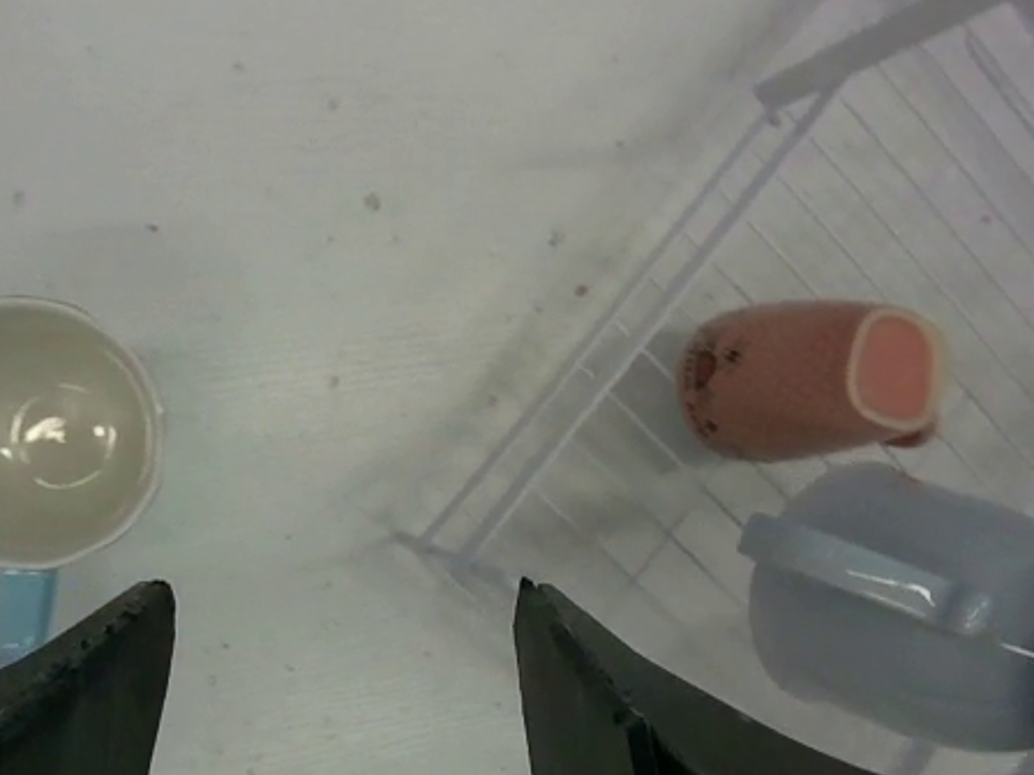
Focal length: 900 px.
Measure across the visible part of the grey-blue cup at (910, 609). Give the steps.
Real size ~ 7.2 cm
Opposite edges: (873, 717), (951, 493)
Size in pixels = sqrt((951 - 873)**2 + (717 - 493)**2) = 237 px
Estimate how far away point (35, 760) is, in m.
0.09
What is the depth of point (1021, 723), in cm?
23.7
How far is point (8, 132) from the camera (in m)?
0.37
